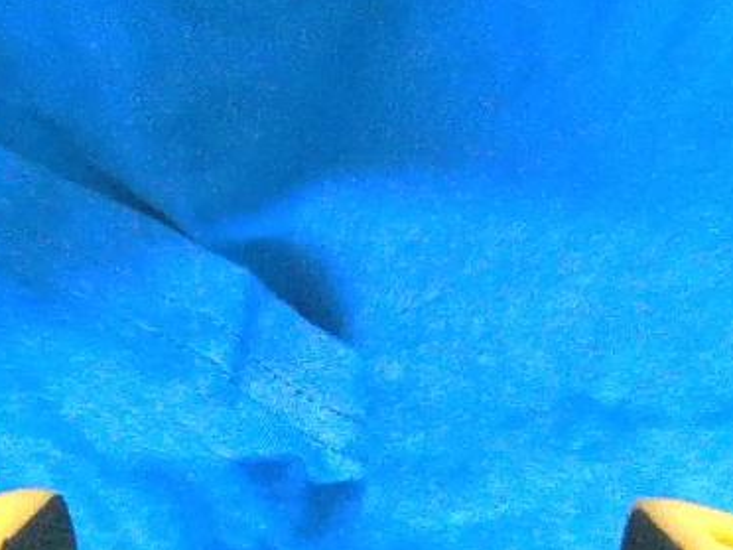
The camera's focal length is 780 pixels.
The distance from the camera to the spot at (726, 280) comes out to 16 centimetres.
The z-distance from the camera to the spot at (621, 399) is 16 centimetres.
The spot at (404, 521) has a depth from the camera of 16 centimetres.
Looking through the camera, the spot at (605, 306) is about 16 centimetres away.
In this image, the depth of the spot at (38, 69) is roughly 15 centimetres.
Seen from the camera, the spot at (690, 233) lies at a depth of 15 centimetres.
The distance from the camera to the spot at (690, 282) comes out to 16 centimetres.
